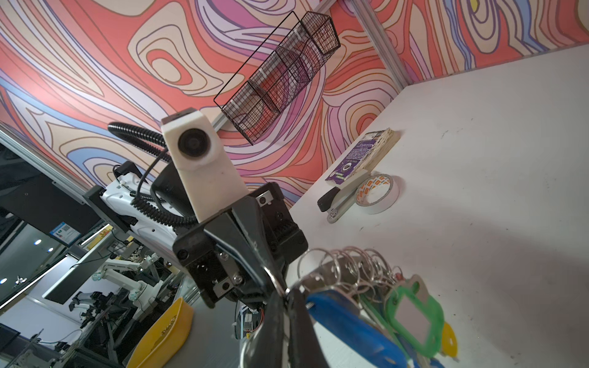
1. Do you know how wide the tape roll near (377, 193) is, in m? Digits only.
0.08
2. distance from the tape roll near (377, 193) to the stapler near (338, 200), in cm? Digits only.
9
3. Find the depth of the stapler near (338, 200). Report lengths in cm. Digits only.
50
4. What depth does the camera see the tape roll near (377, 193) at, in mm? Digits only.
450
